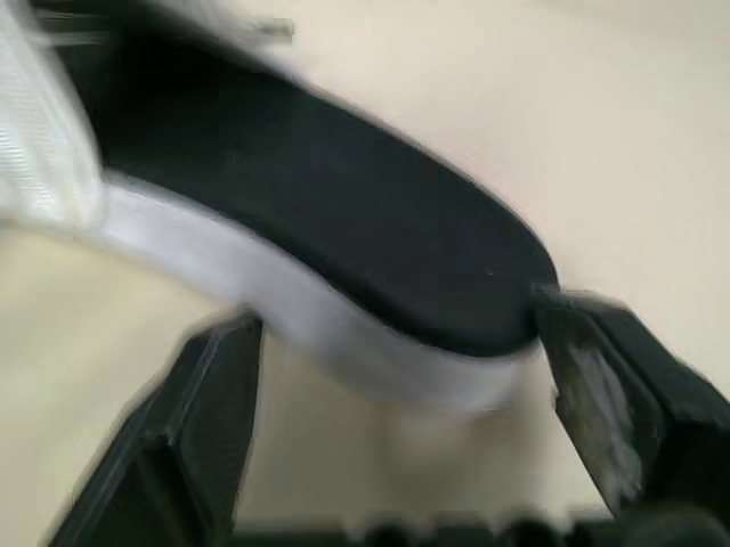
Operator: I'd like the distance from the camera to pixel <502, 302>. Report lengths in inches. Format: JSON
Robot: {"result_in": 4.0}
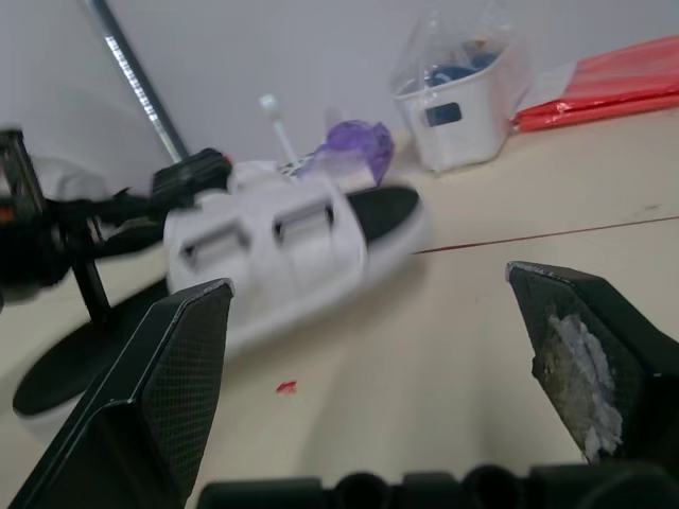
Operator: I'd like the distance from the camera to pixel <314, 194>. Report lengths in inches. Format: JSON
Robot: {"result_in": 8.9}
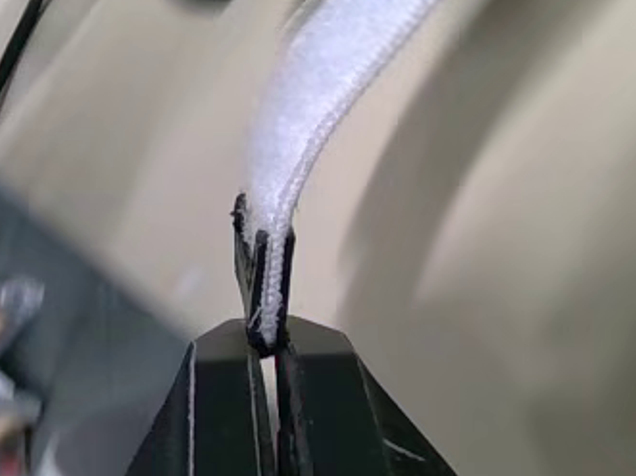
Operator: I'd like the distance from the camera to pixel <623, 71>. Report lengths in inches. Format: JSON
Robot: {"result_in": 4.7}
